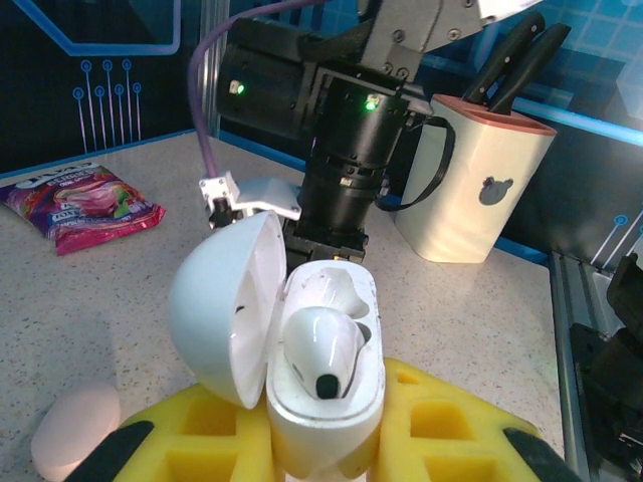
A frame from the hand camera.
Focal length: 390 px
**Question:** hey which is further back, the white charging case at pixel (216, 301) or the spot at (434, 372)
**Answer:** spot at (434, 372)

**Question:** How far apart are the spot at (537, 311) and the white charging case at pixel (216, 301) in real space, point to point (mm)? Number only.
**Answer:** 530

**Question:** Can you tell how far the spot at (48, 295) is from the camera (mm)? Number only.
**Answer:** 359

